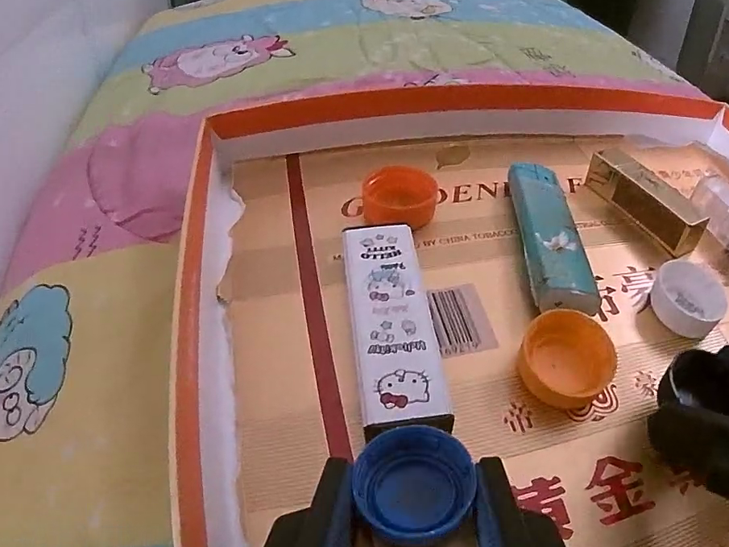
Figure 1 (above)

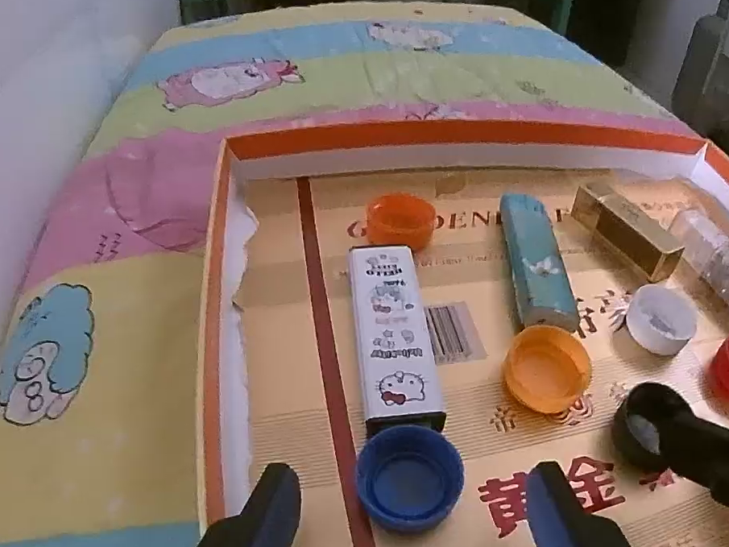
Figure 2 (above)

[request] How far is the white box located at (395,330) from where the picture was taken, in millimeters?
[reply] Its depth is about 166 millimetres.
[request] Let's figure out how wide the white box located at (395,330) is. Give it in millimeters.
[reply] 25 millimetres wide.
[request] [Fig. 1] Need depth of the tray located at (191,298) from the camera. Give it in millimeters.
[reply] Looks like 134 millimetres.
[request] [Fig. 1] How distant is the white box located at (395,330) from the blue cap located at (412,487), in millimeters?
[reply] Roughly 46 millimetres.
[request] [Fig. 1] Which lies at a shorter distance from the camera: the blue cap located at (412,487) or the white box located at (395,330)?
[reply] The blue cap is closest.
